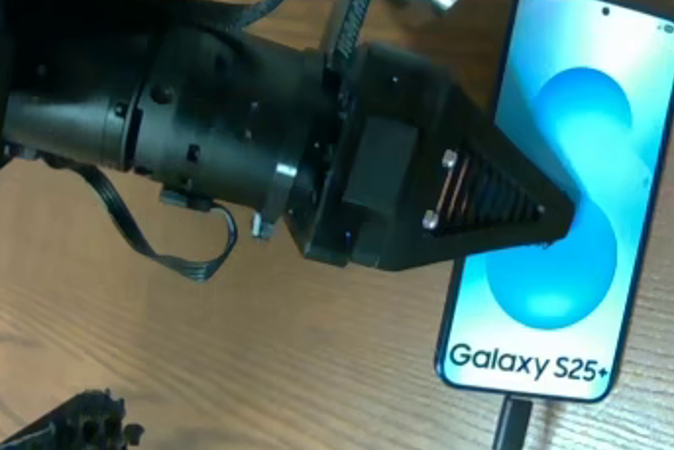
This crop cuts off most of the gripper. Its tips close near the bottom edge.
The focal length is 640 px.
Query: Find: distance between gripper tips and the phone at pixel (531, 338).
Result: Around 0.17 meters to the phone at pixel (531, 338).
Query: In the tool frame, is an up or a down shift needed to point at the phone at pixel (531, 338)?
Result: Go down.
